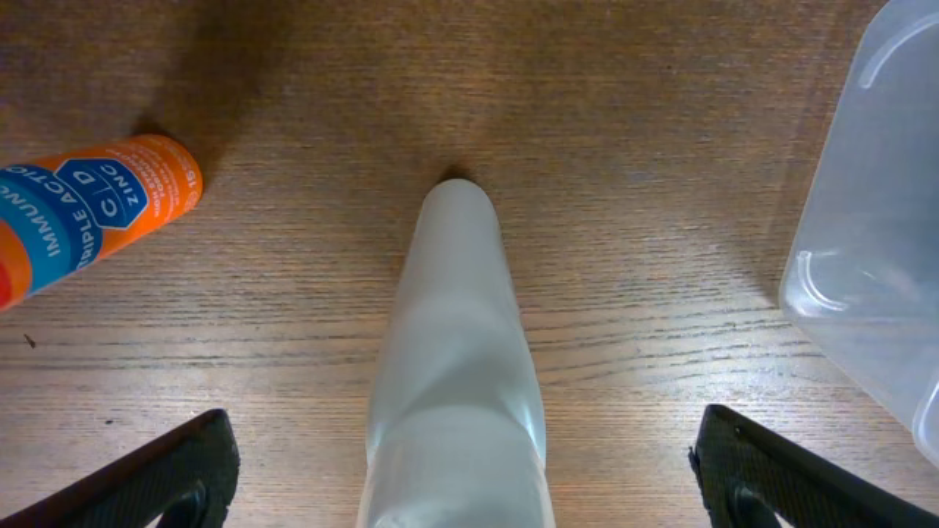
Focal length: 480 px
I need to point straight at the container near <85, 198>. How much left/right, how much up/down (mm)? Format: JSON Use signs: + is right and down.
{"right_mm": -91, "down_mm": -37}
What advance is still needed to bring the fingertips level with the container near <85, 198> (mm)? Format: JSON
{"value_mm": 37}
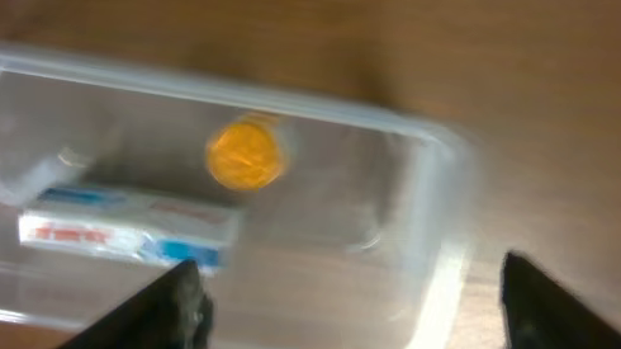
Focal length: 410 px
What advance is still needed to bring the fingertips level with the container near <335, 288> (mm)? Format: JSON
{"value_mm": 164}
